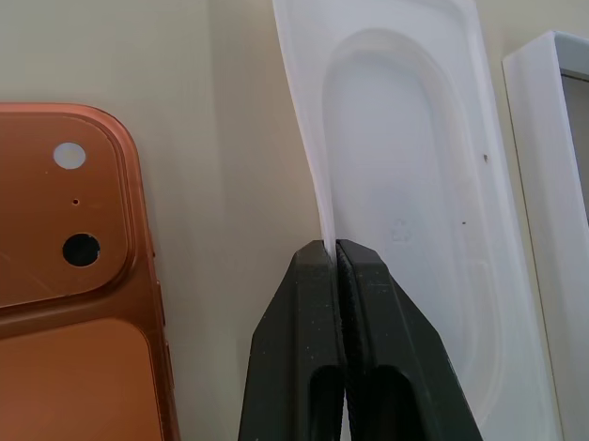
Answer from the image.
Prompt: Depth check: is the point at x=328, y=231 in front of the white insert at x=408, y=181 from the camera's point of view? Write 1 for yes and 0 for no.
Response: 1

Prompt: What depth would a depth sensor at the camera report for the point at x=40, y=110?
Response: 8.1 cm

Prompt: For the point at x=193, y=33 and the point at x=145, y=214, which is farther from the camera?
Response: The point at x=193, y=33

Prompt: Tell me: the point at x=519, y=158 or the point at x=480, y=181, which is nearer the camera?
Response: The point at x=480, y=181

